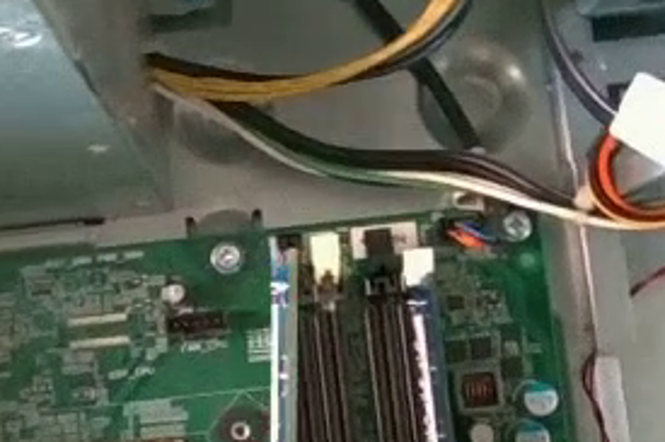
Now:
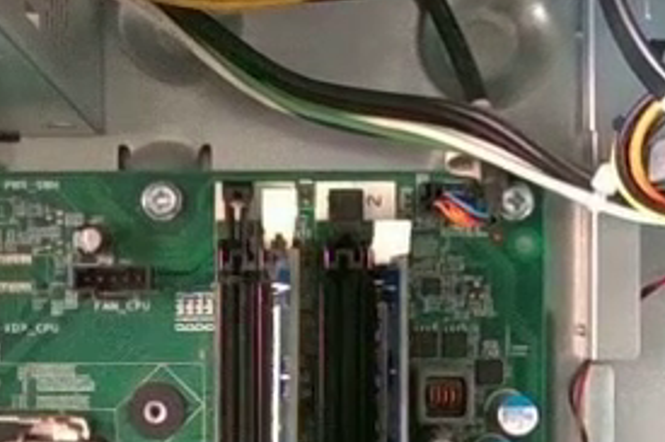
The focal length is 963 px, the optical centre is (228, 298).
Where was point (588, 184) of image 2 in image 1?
[571, 204]
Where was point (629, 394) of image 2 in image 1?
[634, 376]
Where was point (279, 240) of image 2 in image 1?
[328, 276]
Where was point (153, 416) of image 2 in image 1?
[239, 435]
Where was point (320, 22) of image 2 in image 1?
[338, 101]
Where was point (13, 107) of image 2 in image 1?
[100, 195]
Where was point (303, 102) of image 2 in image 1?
[334, 165]
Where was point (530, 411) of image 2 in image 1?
[551, 394]
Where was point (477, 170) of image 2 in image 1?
[480, 203]
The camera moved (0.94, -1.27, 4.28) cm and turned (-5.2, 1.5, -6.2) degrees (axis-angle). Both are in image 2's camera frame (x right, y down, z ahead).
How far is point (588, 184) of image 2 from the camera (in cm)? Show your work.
Match in image 1: (571, 204)
Lens distortion: small
Without the rotation = (571, 204) rotated by (5.2, -1.5, 6.2) degrees = (559, 153)
Shift in y = 153 - 184 = -31 px
Pixels from centre = 153 - 298 = -145 px
Depth = (focal length · move down - pixels from centre · move ahead) / shift = (963 · (-1.27) - (-145) · 4.28) / (-31) = (-1223.01 - (-620.6)) / (-31) = -602.41 / (-31) = 19.4 cm
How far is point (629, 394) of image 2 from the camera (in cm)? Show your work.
Match in image 1: (634, 376)
Lens distortion: small
Without the rotation = (634, 376) rotated by (5.2, -1.5, 6.2) degrees = (597, 330)
Shift in y = 330 - 394 = -64 px
Pixels from centre = 330 - 298 = 32 px
Depth = (focal length · move down - pixels from centre · move ahead) / shift = (963 · (-1.27) - 32 · 4.28) / (-64) = (-1223.01 - 136.96) / (-64) = -1359.97 / (-64) = 21.2 cm
